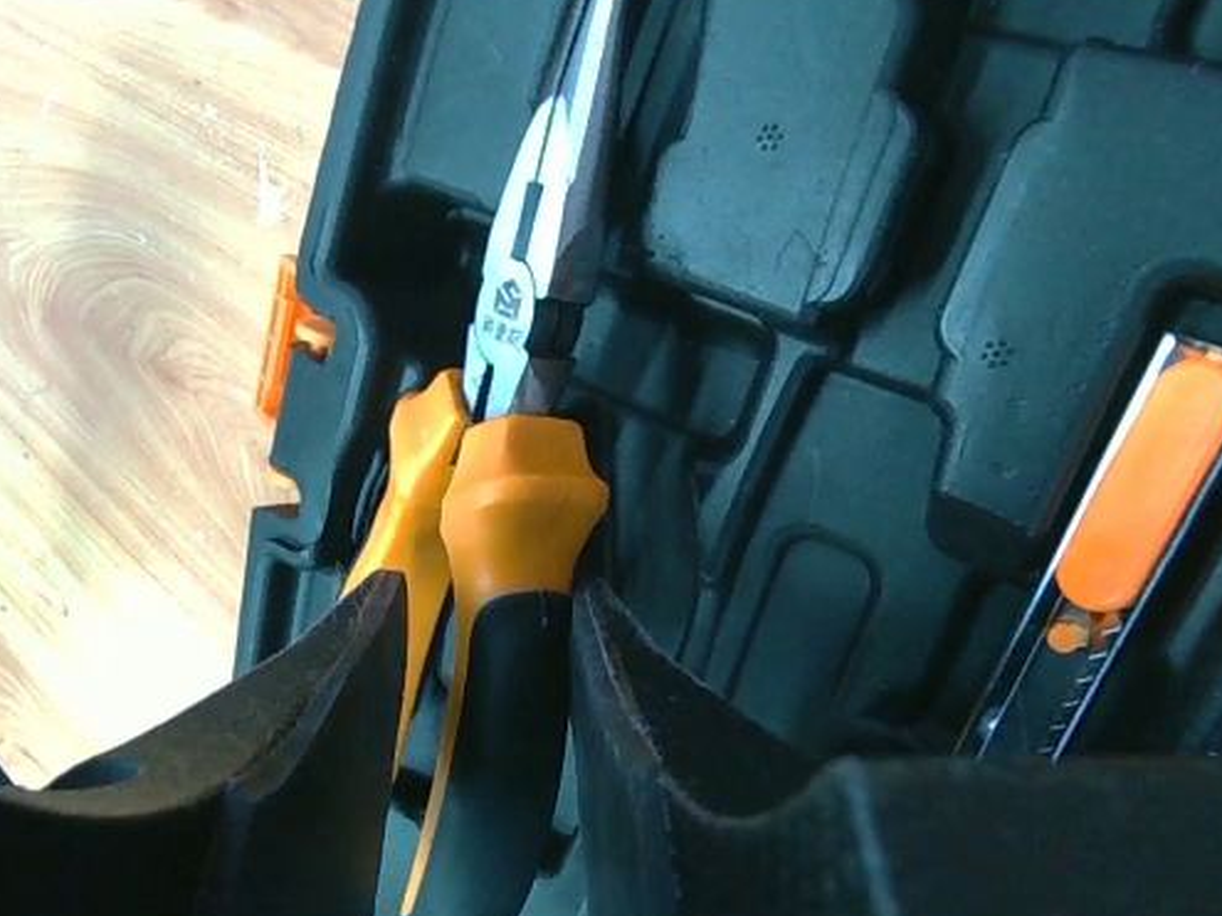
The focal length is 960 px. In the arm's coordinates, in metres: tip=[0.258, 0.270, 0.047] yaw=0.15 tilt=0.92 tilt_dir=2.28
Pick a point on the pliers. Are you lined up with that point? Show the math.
Pliers: at (492, 504)
Where the gripper would land if it went straight down: (484, 599)
Gap right in the image ≈ 0.012 m
Gap up in the image ≈ 0.017 m
Image right, in the arm's axes = (cos(yaw), sin(yaw)) = (cos(0.15), sin(0.15)) = (0.989, 0.149)
Image up, in the arm's axes = (-sin(yaw), cos(yaw)) = (-0.149, 0.989)
Move = gap right * image right + gap up * image up = 0.012 * (0.989, 0.149) + 0.017 * (-0.149, 0.989) = (0.009, 0.019) m
Goal = tip + move = (0.258, 0.270) + (0.009, 0.019) = (0.267, 0.289) m
Length of the move = sqrt(0.009^2 + 0.019^2) = 0.021 m
Lined up (within 0.02 m)? 0.021 >= 0.02, so no
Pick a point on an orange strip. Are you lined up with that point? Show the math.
Orange strip: at (1166, 455)
Where the gripper would land if it went straight down: (484, 599)
Gap right in the image ≈ 0.087 m
Gap up in the image ≈ 0.028 m
Image right, in the arm's axes = (cos(yaw), sin(yaw)) = (cos(0.15), sin(0.15)) = (0.989, 0.149)
Image up, in the arm's axes = (-sin(yaw), cos(yaw)) = (-0.149, 0.989)
Move = gap right * image right + gap up * image up = 0.087 * (0.989, 0.149) + 0.028 * (-0.149, 0.989) = (0.082, 0.041) m
Goal = tip + move = (0.258, 0.270) + (0.082, 0.041) = (0.340, 0.311) m
Length of the move = sqrt(0.082^2 + 0.041^2) = 0.092 m
Lined up (within 0.02 m)? 0.092 >= 0.02, so no
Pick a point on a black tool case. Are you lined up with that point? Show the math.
Black tool case: at (964, 144)
Where the gripper would land if it went straight down: (484, 599)
Gap right in the image ≈ 0.062 m
Gap up in the image ≈ 0.064 m
Image right, in the arm's axes = (cos(yaw), sin(yaw)) = (cos(0.15), sin(0.15)) = (0.989, 0.149)
Image up, in the arm's axes = (-sin(yaw), cos(yaw)) = (-0.149, 0.989)
Move = gap right * image right + gap up * image up = 0.062 * (0.989, 0.149) + 0.064 * (-0.149, 0.989) = (0.052, 0.073) m
Goal = tip + move = (0.258, 0.270) + (0.052, 0.073) = (0.310, 0.343) m
Length of the move = sqrt(0.052^2 + 0.073^2) = 0.090 m
Lined up (within 0.02 m)? 0.090 >= 0.02, so no
